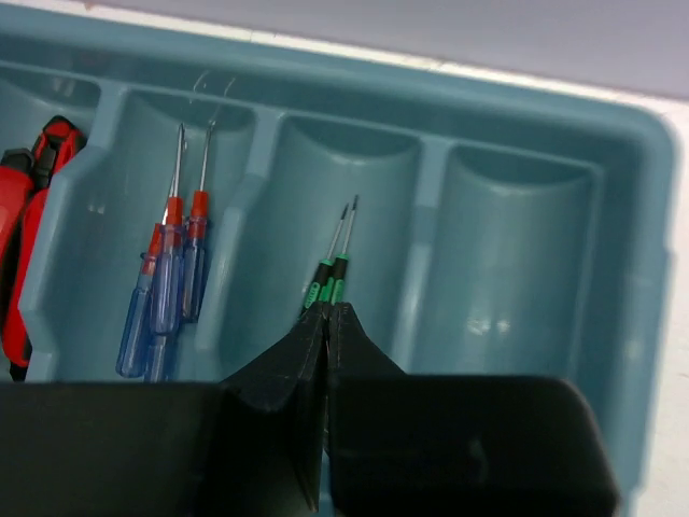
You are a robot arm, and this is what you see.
**Next, the distance between the spot at pixel [148, 51] and the teal tray @ [635, 215].
A: 143.1 cm B: 31.4 cm C: 67.0 cm**
B

**Which object lies further away from the lens, the teal tray @ [635, 215] or the spot at pixel [178, 254]?
A: the spot at pixel [178, 254] B: the teal tray @ [635, 215]**
A

**Please give distance of the spot at pixel [659, 229] from the spot at pixel [233, 113].
A: 28.3 cm B: 16.2 cm C: 49.4 cm**
A

**10 cm — is the spot at pixel [67, 333] closer than that to the camera?
A: Yes B: No**
B

**Need to know how much deeper the spot at pixel [276, 102] is than the spot at pixel [354, 364].
A: 19.6 cm B: 38.2 cm C: 5.2 cm D: 10.1 cm**
A

**Range to the spot at pixel [659, 229]?
A: 23.4 cm B: 10.6 cm**
A

**Quick one: depth of the spot at pixel [233, 113]?
A: 30.5 cm B: 21.0 cm C: 14.5 cm D: 10.0 cm**
A

**How far into the scene is the spot at pixel [148, 51], counting from the camera?
A: 3.2 cm B: 26.2 cm C: 13.0 cm D: 6.5 cm**
B

